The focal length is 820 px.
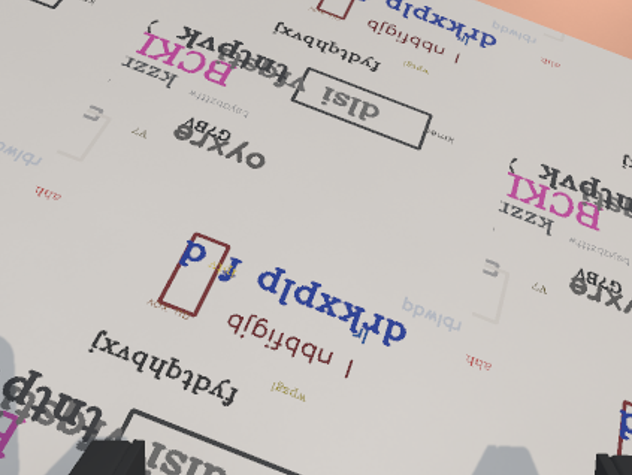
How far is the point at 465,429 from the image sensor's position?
16.4 cm

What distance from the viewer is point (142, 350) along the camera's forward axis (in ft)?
0.53

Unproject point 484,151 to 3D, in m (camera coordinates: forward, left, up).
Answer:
(0.204, -0.043, 0.022)

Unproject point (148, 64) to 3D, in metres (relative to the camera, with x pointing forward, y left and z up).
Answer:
(0.200, 0.041, 0.042)

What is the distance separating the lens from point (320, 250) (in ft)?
0.59

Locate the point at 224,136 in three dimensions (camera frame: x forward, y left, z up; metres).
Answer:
(0.192, 0.021, 0.024)

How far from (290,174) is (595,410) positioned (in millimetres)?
84

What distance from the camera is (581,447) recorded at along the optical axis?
16.6cm

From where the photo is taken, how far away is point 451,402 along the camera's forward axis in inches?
6.55

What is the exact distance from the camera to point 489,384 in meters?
0.17

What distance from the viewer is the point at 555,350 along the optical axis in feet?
0.58

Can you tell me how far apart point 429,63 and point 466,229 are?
0.173ft

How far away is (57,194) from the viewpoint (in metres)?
0.18

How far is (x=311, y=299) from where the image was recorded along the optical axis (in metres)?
0.17
